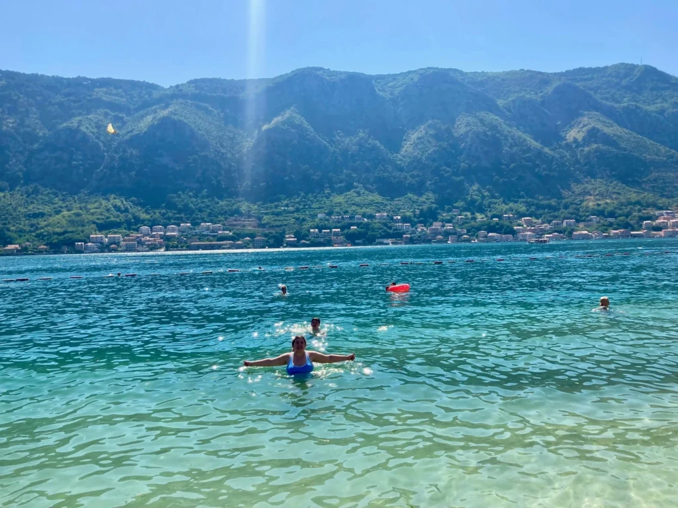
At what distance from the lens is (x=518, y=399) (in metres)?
12.0

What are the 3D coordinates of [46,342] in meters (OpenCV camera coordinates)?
(-13.73, 4.15, 22.17)

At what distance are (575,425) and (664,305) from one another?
21.1 meters

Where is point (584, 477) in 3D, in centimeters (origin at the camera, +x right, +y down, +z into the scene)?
(433, 395, 831)

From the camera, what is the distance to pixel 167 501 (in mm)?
7910

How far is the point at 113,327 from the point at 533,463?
23800 millimetres

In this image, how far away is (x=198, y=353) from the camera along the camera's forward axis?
18.7 m

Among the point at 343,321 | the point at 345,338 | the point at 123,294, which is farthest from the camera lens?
the point at 123,294

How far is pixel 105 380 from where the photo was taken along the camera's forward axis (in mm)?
15289

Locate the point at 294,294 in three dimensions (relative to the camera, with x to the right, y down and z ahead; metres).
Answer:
(-3.88, 3.48, 40.97)

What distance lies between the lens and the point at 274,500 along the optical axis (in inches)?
311

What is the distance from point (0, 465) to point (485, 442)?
32.0 feet

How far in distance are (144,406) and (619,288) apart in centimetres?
3528

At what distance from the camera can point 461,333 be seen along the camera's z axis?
2073 cm

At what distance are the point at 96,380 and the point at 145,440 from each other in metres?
6.08

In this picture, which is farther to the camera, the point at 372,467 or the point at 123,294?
the point at 123,294

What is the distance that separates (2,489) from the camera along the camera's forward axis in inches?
333

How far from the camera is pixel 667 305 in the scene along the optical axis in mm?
26797

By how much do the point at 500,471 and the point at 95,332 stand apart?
73.5 feet

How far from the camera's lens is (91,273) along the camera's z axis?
250 ft

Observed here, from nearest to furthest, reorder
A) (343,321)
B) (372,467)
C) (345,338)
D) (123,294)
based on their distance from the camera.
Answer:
(372,467)
(345,338)
(343,321)
(123,294)

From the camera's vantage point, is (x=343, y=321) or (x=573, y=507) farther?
(x=343, y=321)

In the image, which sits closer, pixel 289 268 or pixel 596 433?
pixel 596 433
